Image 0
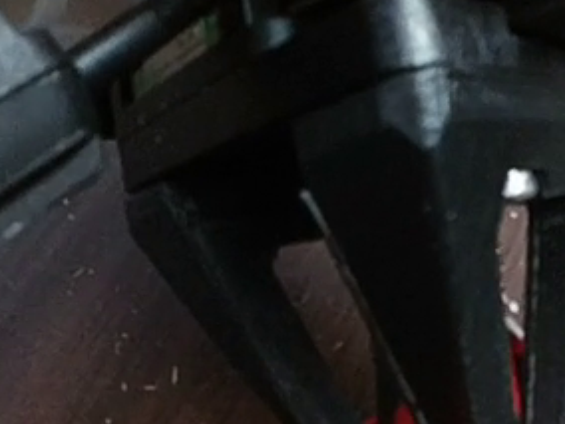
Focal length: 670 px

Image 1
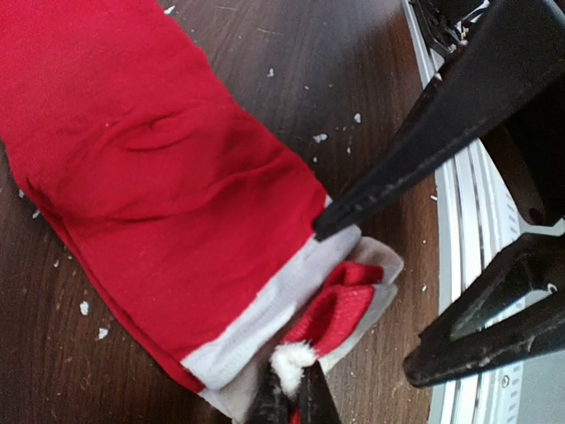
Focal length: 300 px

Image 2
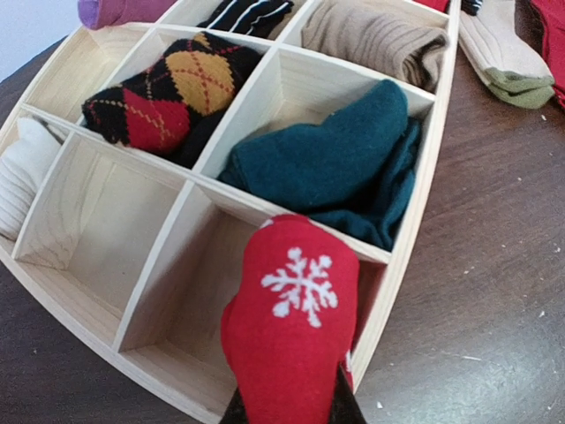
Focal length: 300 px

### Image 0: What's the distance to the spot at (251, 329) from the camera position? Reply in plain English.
That's 4 inches.

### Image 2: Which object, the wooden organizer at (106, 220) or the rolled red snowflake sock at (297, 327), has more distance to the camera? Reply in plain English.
Probably the wooden organizer.

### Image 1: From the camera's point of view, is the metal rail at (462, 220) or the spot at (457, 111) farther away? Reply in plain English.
The metal rail at (462, 220) is farther.

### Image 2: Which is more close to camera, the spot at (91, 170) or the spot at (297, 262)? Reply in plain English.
Looks like the spot at (297, 262).

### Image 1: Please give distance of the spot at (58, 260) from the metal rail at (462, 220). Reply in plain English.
Roughly 9 inches in a straight line.

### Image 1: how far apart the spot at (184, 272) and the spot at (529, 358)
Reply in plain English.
I'd say 4 inches.

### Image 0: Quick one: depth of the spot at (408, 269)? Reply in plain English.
3 inches from the camera.

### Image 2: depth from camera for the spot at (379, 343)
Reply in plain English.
5 inches.

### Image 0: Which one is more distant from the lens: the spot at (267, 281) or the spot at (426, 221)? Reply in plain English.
The spot at (267, 281), I'd say.

